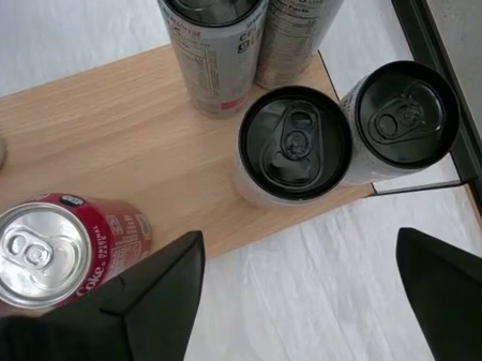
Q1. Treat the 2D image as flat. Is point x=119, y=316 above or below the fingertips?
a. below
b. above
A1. a.

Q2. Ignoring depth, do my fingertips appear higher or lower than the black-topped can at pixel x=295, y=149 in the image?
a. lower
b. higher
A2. a.

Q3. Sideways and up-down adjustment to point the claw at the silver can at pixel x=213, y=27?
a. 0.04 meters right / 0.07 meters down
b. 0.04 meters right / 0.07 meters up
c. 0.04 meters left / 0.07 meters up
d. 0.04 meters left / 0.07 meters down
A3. c.

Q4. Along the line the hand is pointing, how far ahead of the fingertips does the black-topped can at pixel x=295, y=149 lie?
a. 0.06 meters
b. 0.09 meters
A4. a.

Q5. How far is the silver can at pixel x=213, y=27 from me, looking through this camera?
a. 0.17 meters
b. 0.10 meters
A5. a.

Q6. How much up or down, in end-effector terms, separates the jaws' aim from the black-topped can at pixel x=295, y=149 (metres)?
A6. 0.02 meters up.

